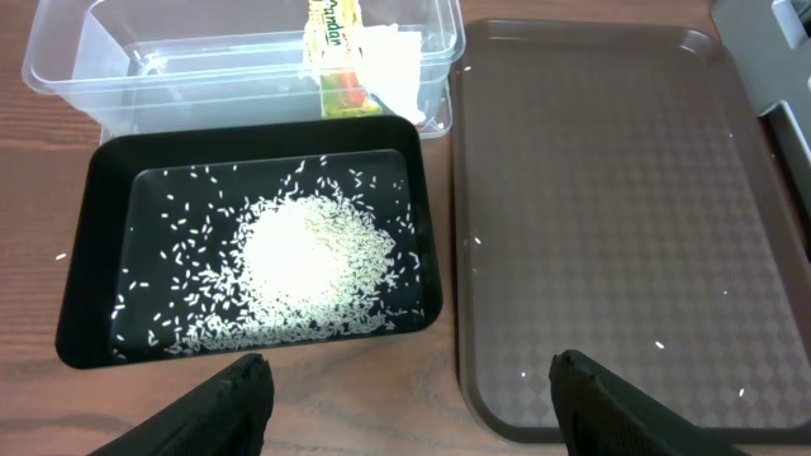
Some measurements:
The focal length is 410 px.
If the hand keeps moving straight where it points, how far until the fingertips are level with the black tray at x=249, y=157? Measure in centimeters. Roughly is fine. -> Roughly 29 cm ahead of the tips.
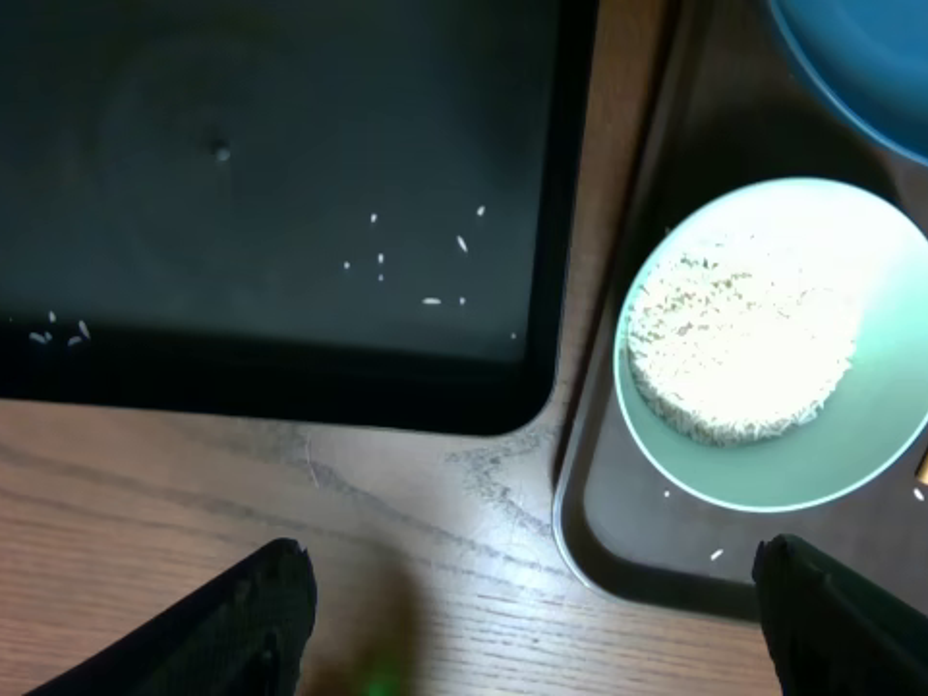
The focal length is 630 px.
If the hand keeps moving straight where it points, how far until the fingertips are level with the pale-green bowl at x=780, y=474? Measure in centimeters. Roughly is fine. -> Roughly 13 cm ahead of the tips.
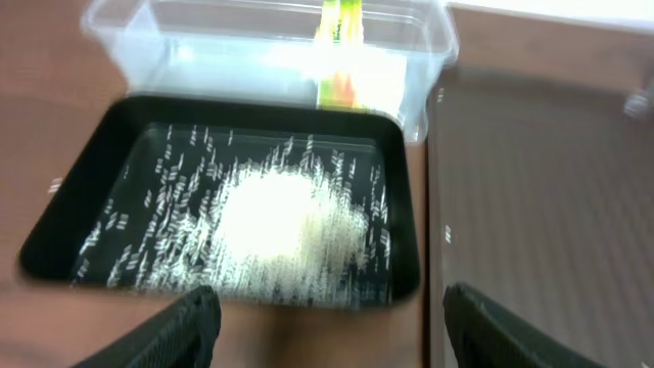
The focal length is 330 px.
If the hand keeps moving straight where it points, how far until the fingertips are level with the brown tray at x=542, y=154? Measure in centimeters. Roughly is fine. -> Roughly 26 cm ahead of the tips.
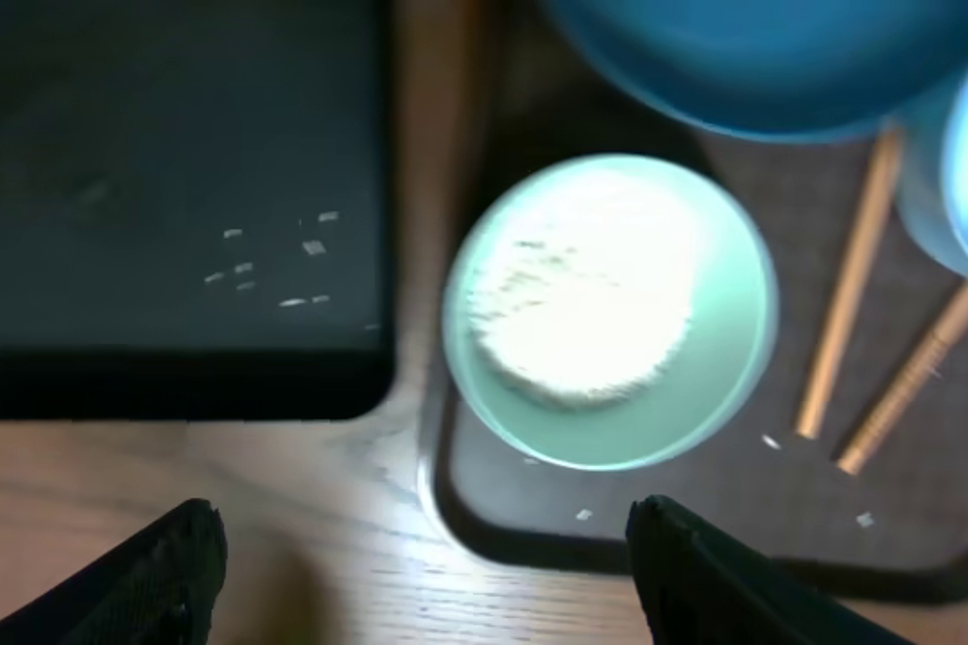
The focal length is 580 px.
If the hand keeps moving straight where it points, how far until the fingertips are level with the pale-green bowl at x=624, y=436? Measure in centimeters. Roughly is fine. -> Roughly 13 cm ahead of the tips.
